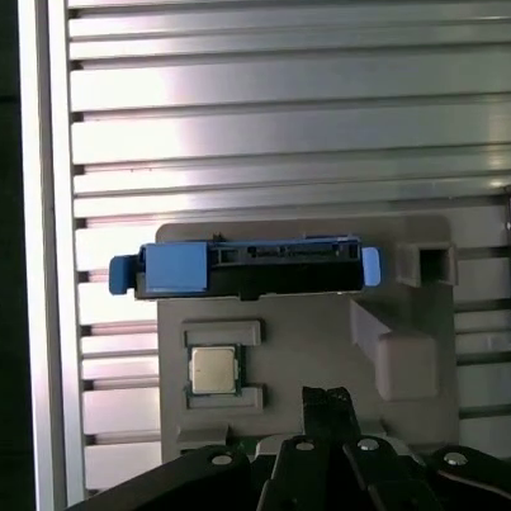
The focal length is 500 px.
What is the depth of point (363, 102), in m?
0.382
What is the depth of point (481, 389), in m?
0.374
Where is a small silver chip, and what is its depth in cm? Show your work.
Position in the image: (213, 364)
Endpoints: (190, 370), (237, 370)
Span in the image = 237 - 190 = 47 px
Actual span ≈ 3.2 cm
Distance from the camera = focal length * actual span / span in the image = 500 * 3.2 / 47 = 34.0 cm
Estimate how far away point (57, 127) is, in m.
0.372
